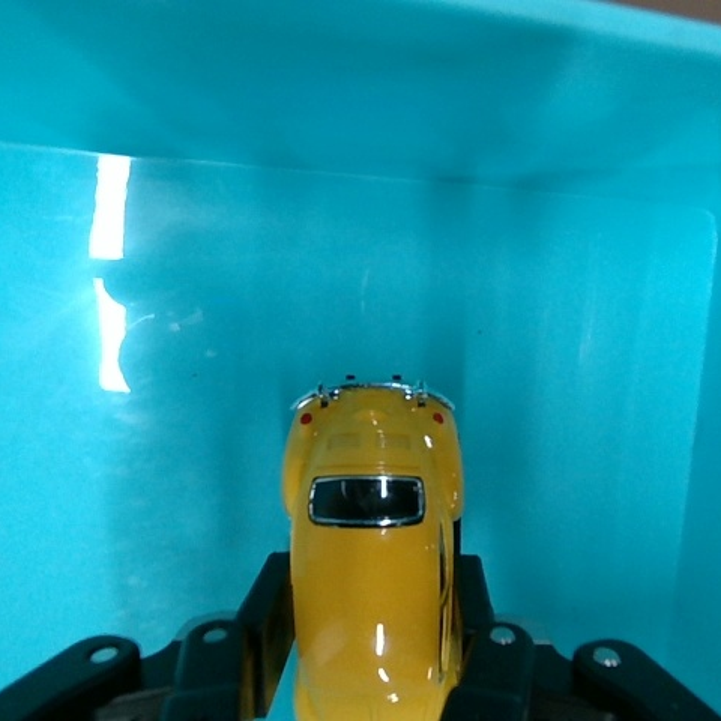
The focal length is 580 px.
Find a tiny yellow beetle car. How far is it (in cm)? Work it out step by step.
Location: (373, 461)
Edge pixels: (292, 550), (457, 550)
Apparent span = 457 − 292 = 165 px
True span ≈ 3.9 cm
Distance = focal length × true span / apparent span = 580 × 3.9 / 165 = 13.7 cm
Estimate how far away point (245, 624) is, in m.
0.12
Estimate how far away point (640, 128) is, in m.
0.12
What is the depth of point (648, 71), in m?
0.10
